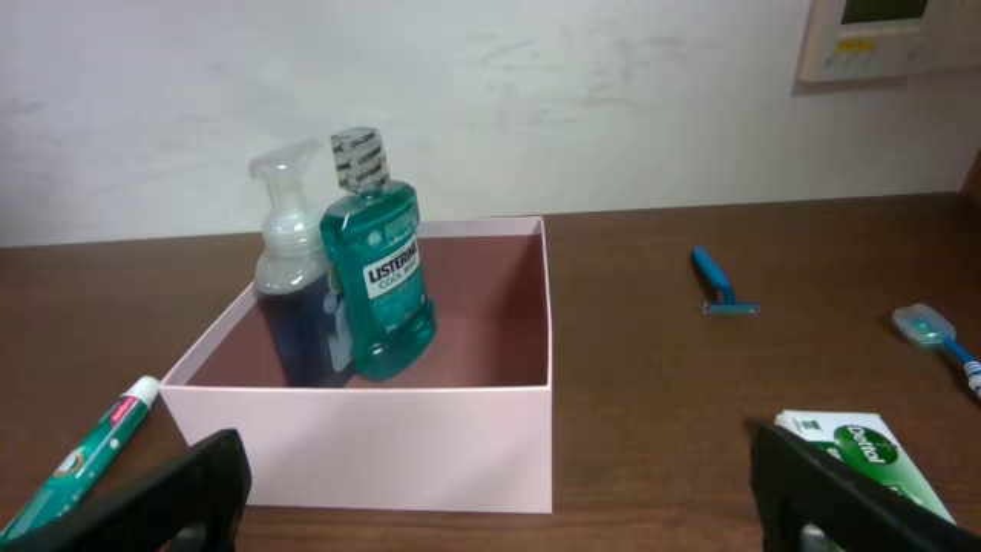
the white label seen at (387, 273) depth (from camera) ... 335 mm
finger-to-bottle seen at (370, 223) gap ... 241 mm
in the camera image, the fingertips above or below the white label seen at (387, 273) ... below
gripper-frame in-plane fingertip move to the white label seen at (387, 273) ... 68 mm left and 67 mm down
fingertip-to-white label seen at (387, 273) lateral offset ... 68 mm left
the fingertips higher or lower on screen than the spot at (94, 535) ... higher
